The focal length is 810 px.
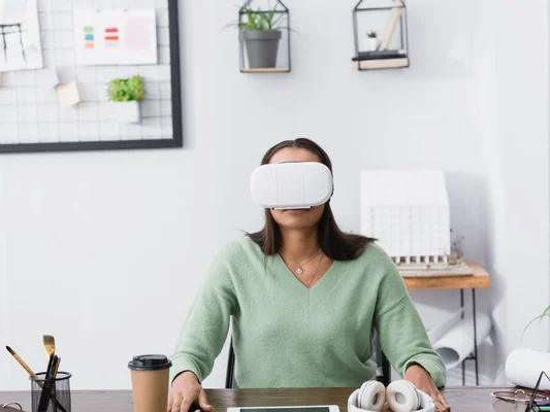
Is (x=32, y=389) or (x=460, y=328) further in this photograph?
(x=460, y=328)

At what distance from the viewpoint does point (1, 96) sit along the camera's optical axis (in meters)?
3.17

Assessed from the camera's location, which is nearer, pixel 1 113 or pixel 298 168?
pixel 298 168

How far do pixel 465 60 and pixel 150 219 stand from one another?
1.36m

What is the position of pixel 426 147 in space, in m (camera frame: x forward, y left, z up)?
(3.11, -0.58, 0.22)

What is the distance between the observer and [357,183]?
3126 millimetres

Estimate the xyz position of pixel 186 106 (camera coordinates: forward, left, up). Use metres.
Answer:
(3.14, 0.34, 0.38)

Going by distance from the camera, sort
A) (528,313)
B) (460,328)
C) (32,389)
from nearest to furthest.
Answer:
(32,389)
(528,313)
(460,328)

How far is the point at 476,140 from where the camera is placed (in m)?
3.09

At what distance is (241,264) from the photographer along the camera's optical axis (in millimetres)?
2017

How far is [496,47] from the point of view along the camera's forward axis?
2813mm

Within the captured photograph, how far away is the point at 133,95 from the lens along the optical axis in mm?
3053

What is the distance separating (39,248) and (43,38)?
2.69ft

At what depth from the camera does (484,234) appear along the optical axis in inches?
122

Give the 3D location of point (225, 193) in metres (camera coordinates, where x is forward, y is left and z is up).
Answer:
(3.16, 0.19, 0.05)

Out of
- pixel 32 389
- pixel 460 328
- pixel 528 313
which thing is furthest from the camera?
pixel 460 328

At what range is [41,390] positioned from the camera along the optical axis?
1.45m

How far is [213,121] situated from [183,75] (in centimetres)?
21

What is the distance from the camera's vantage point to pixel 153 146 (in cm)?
313

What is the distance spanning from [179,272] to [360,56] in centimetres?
109

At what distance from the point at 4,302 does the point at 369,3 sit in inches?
72.5

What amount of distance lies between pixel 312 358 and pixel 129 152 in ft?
4.94
